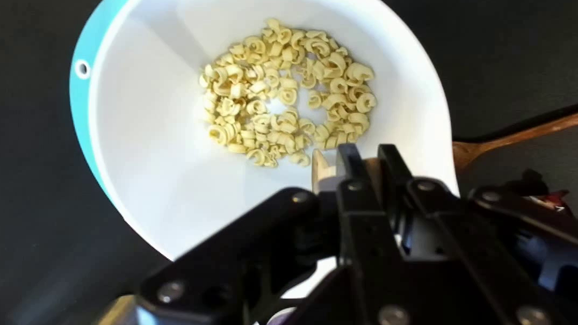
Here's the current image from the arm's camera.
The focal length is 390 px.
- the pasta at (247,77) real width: 177 mm
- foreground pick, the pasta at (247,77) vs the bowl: the bowl
